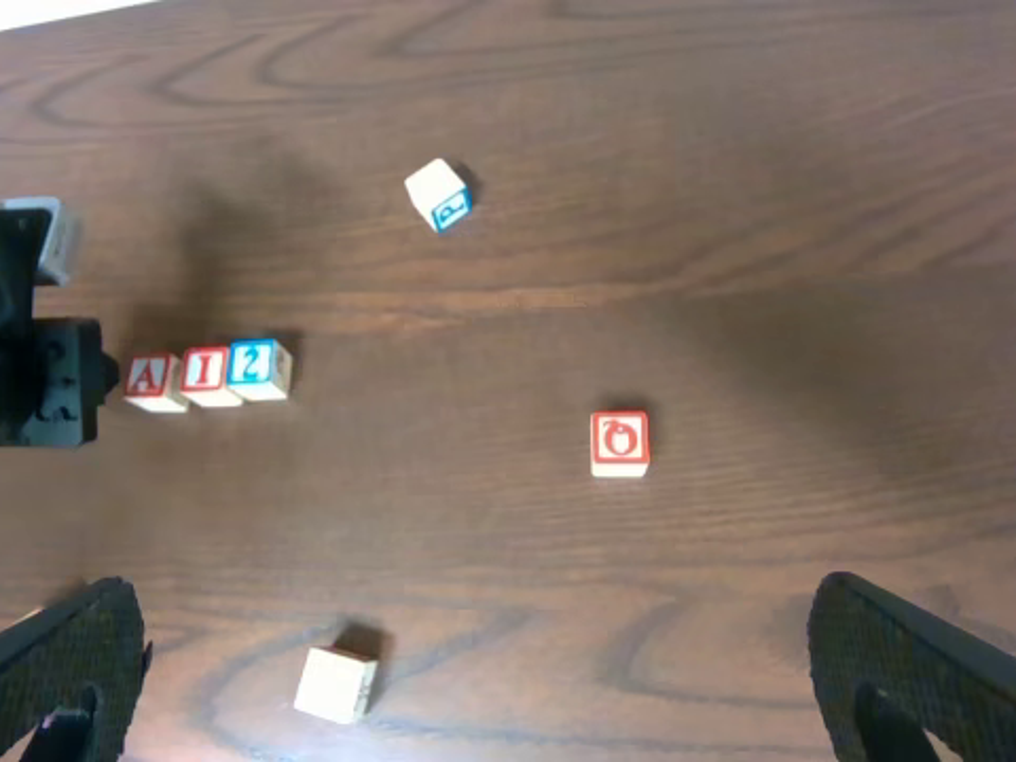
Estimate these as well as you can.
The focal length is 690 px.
the block @ 337,674_width (cm): 3.5
